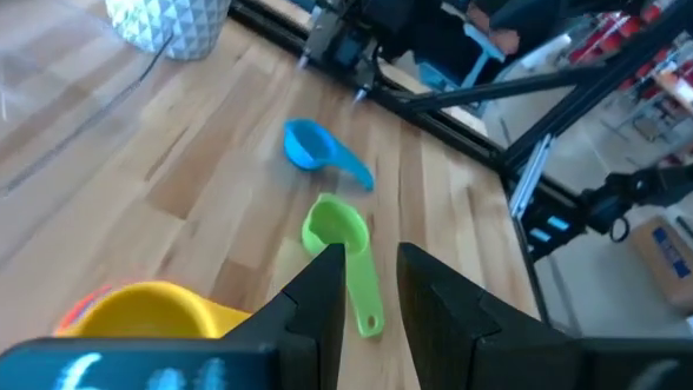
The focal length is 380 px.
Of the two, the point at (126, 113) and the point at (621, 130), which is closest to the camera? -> the point at (126, 113)
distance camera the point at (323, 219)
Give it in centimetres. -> approx. 38.2 centimeters
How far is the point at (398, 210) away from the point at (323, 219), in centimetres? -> approx. 14.5 centimeters
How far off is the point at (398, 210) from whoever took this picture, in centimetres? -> approx. 49.6 centimeters
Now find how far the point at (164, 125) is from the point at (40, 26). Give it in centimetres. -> approx. 16.2 centimeters
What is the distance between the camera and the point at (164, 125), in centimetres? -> approx. 38.3 centimeters
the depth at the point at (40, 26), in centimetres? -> approx. 38.0 centimeters
